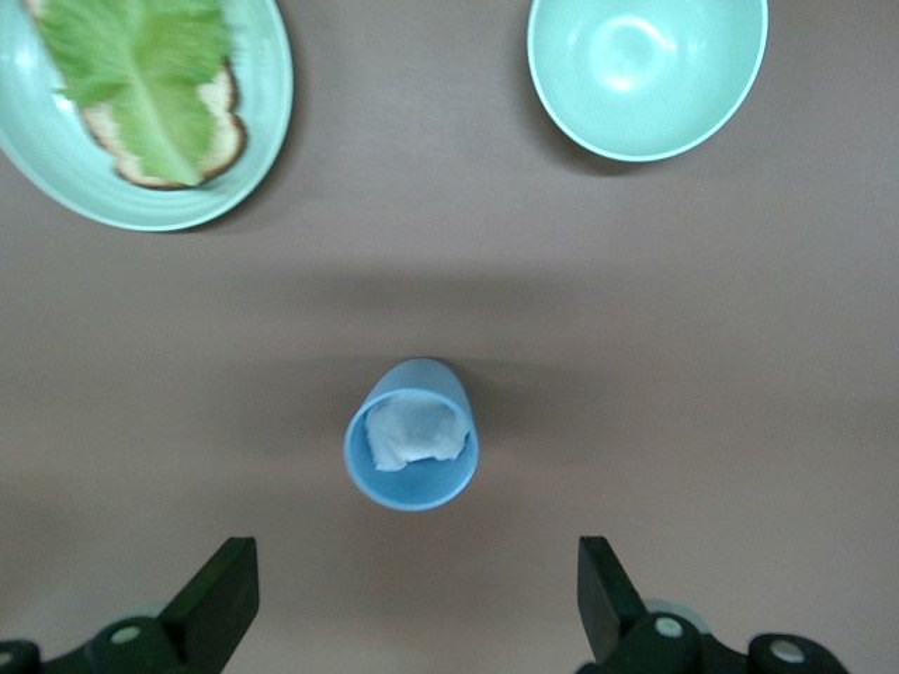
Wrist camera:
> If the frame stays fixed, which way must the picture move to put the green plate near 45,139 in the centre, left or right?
right
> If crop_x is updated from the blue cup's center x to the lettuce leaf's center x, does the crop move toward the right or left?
left
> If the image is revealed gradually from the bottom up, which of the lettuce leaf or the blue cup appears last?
the lettuce leaf
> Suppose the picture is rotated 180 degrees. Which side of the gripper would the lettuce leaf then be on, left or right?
right
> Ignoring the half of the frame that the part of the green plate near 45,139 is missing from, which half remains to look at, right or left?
left
